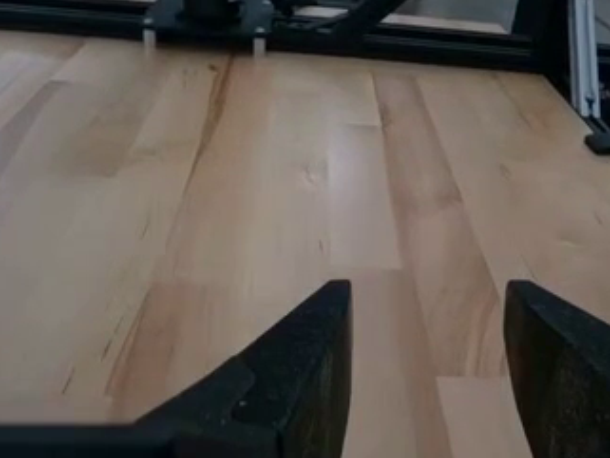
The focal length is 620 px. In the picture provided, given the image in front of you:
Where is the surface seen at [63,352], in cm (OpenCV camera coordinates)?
(-10.6, 5.5, 28.9)

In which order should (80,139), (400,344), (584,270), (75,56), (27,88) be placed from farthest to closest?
(75,56), (27,88), (80,139), (584,270), (400,344)

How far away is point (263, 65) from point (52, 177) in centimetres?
26.0

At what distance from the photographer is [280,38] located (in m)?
0.635

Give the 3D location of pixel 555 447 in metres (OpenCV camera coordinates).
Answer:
(0.035, 0.030, 0.082)

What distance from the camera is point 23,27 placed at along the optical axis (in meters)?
0.635

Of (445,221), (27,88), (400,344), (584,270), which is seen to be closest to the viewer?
(400,344)

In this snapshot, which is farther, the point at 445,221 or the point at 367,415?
the point at 445,221

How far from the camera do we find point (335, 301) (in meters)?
0.096

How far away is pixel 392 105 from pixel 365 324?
287 mm

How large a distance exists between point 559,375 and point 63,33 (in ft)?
2.152

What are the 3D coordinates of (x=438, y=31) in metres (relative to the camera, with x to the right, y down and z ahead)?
(0.149, -0.221, 0.668)

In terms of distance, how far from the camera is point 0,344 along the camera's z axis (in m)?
0.293

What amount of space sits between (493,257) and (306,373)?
1.031 ft

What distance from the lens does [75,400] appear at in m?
0.269

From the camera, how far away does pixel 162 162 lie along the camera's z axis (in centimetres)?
43.6

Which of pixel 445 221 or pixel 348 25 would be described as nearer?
pixel 445 221

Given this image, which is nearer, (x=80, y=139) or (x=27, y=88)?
(x=80, y=139)

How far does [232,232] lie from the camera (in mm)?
371

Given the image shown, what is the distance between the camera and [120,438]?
0.121ft

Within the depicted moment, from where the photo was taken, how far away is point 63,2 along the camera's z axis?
664 millimetres

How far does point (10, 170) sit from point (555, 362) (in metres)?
0.406

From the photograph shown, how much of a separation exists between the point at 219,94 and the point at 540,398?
19.13 inches
